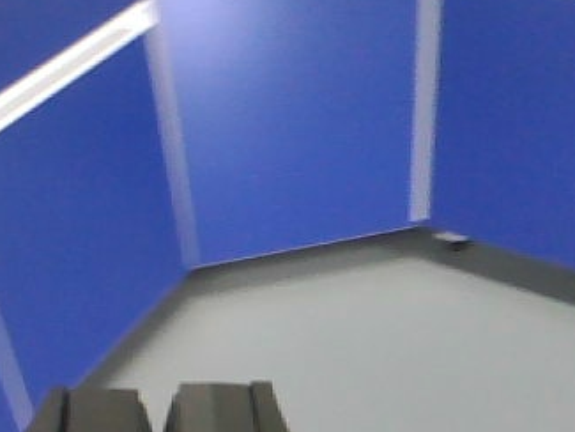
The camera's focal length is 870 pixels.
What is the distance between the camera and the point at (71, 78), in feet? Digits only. 3.4
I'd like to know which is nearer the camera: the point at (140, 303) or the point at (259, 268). point at (140, 303)
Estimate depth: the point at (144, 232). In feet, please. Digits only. 4.1
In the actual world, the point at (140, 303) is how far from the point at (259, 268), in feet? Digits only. 0.9
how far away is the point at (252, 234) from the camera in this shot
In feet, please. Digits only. 4.5
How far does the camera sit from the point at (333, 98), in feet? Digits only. 4.1
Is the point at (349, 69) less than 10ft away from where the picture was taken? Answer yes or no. Yes
